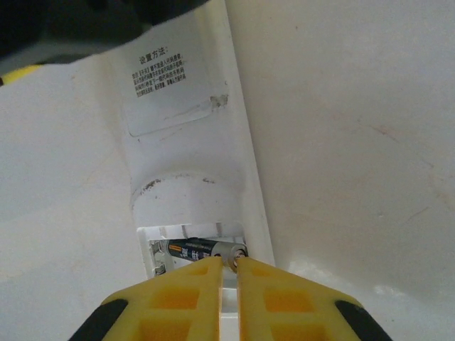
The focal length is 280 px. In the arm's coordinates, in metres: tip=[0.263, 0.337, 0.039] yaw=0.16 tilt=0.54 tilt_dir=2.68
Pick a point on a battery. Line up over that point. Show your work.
Battery: pixel (198, 249)
Going straight down, the gripper lands at: (236, 263)
Offset right in the image ≈ -0.017 m
Offset up in the image ≈ 0.001 m
Image right, in the arm's axes = (cos(yaw), sin(yaw)) = (cos(0.16), sin(0.16)) = (0.987, 0.159)
Image up, in the arm's axes = (-sin(yaw), cos(yaw)) = (-0.159, 0.987)
Move = offset right × image right + offset up × image up = -0.017 × (0.987, 0.159) + 0.001 × (-0.159, 0.987) = (-0.017, -0.002) m
Goal = tip + move = (0.263, 0.337) + (-0.017, -0.002) = (0.246, 0.335) m
Length of the move = √((-0.017)² + (-0.002)²) = 0.017 m
Lined up already (within 0.02 m)? 0.017 < 0.02, so yes
